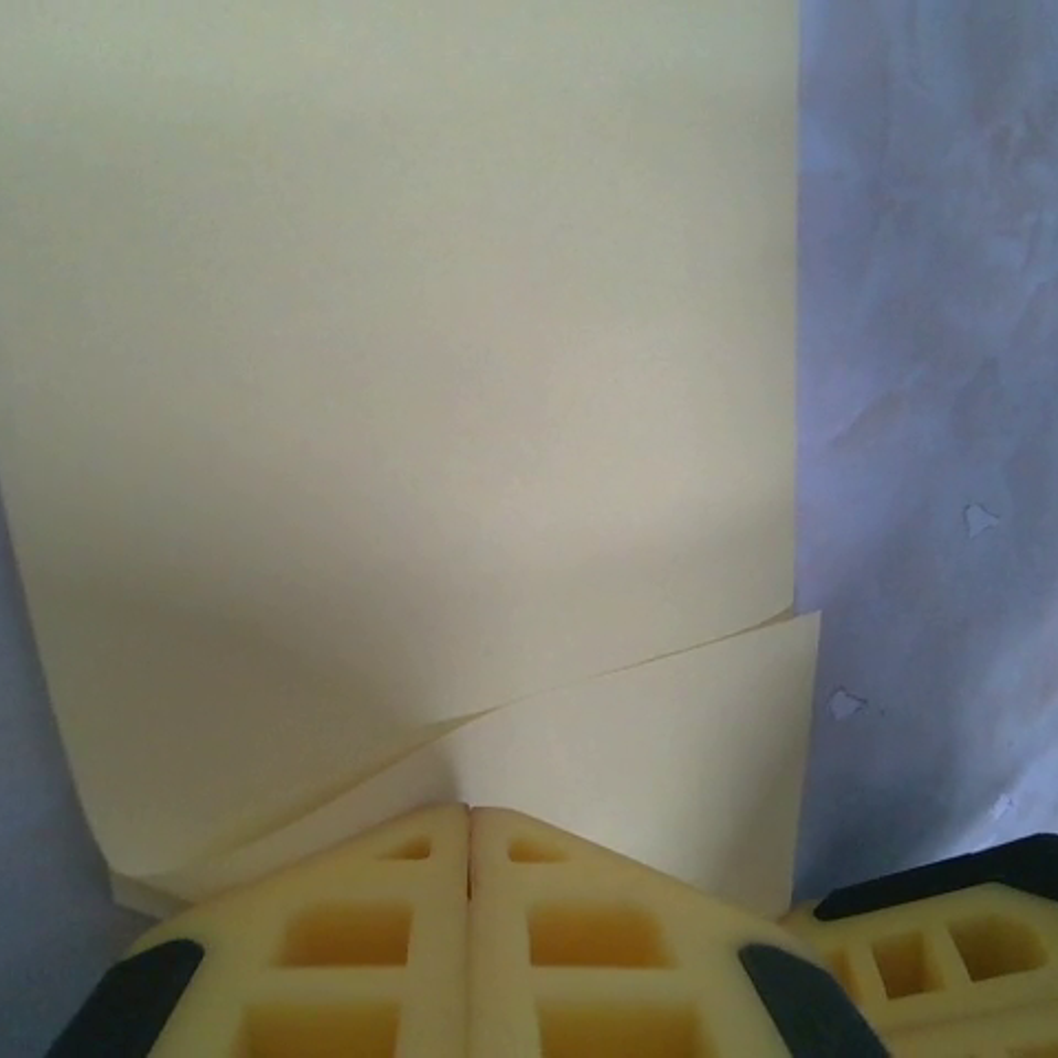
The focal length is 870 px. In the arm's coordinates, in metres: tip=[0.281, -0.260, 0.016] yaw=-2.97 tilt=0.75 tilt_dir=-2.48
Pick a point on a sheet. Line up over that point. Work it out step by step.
Sheet: pixel (389, 400)
Spot straight below the gripper: (455, 844)
Gap right in the picture ≈ -0.009 m
Gap up in the picture ≈ 0.048 m
Picture right, in the arm's axes = (cos(yaw), sin(yaw)) = (cos(-2.97), sin(-2.97)) = (-0.985, -0.171)
Picture up, in the arm's axes = (-sin(yaw), cos(yaw)) = (0.171, -0.985)
Move = gap right × picture right + gap up × picture up = -0.009 × (-0.985, -0.171) + 0.048 × (0.171, -0.985) = (0.017, -0.046) m
Goal = tip + move = (0.281, -0.260) + (0.017, -0.046) = (0.298, -0.306) m
Length of the move = √(0.017² + (-0.046)²) = 0.049 m
Lined up to begin with (within 0.02 m)? 0.049 ≥ 0.02, so no
